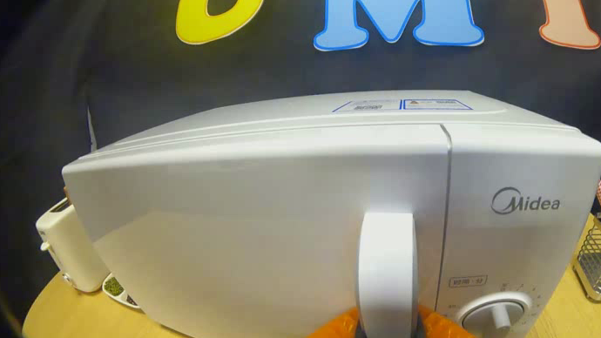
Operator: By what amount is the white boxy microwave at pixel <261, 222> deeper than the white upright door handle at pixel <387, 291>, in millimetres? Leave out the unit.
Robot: 38
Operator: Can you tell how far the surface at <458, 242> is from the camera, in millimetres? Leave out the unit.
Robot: 99
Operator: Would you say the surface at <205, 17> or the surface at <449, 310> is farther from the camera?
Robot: surface at <205, 17>
